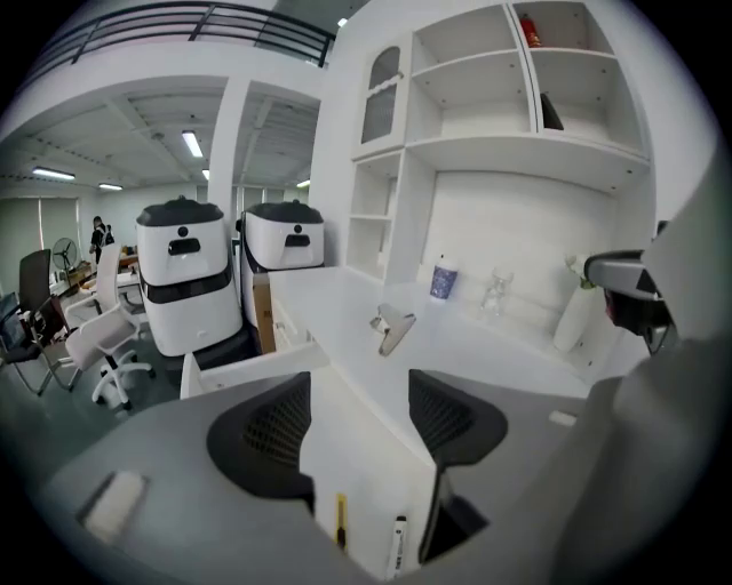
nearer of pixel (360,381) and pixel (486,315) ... pixel (360,381)
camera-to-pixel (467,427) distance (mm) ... 46
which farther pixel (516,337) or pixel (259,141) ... pixel (259,141)
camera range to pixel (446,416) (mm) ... 57
